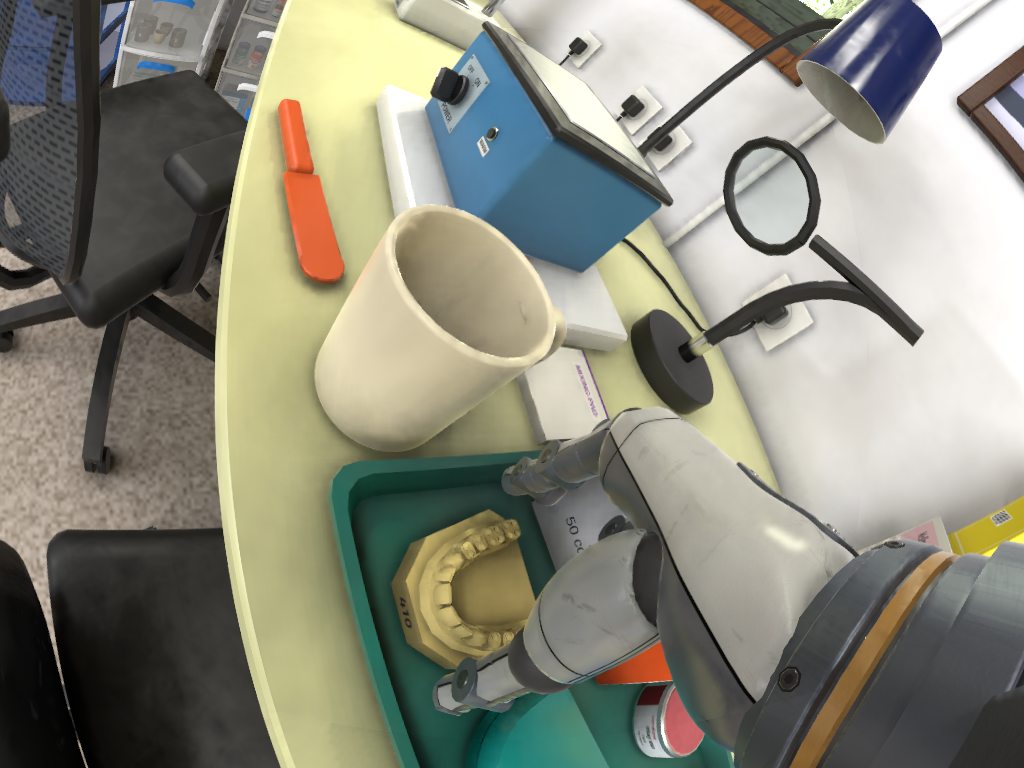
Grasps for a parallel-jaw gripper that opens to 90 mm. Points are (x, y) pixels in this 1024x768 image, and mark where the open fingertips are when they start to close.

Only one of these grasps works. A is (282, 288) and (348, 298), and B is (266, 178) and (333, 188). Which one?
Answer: B

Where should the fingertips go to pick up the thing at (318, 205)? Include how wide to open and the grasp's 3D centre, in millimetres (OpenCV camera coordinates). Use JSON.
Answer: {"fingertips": [[265, 178], [331, 185]], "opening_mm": 49, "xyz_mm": [-143, -136, 260]}

